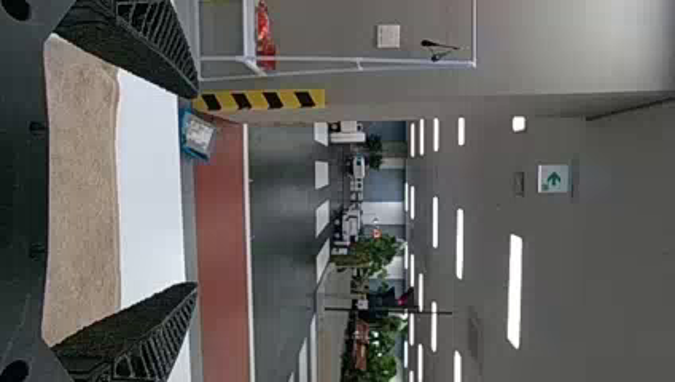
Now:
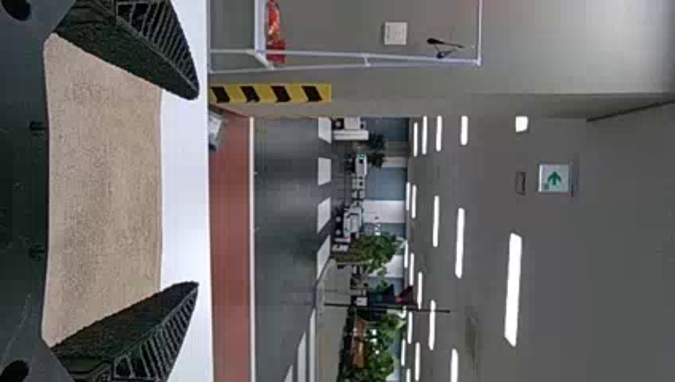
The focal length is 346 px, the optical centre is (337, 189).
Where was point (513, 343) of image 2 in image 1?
[516, 344]
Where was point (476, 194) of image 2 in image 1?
[476, 195]
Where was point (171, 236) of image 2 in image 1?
[135, 276]
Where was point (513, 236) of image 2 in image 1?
[513, 237]
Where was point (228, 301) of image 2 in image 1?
[225, 312]
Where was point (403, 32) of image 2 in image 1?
[396, 35]
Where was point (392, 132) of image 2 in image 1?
[389, 134]
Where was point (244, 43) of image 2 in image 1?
[233, 50]
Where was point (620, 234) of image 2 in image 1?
[622, 235]
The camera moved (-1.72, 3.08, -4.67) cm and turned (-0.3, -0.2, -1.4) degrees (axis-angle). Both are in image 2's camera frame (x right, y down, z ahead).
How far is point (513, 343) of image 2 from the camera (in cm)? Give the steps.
Match in image 1: (516, 344)
Lens distortion: small
Corrected for the turn = (516, 344) rotated by (0.3, 0.2, 1.4) degrees = (513, 346)
Shift in y = 346 - 343 = 3 px, too small to triangulate
Depth ≈ 382.9 cm
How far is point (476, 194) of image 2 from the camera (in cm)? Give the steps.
Match in image 1: (476, 195)
Lens distortion: small
Corrected for the turn = (476, 195) rotated by (0.3, 0.2, 1.4) degrees = (477, 197)
Shift in y = 197 - 194 = 3 px, too small to triangulate
Depth ≈ 551.5 cm
